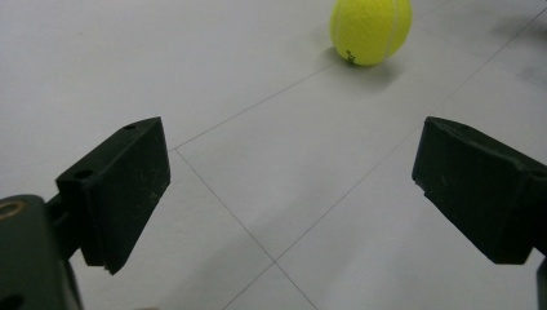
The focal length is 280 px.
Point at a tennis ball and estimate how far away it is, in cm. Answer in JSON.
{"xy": [370, 22], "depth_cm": 21.0}
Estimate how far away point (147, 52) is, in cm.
23.9
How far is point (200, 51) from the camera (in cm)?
24.6
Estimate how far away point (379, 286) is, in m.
0.137
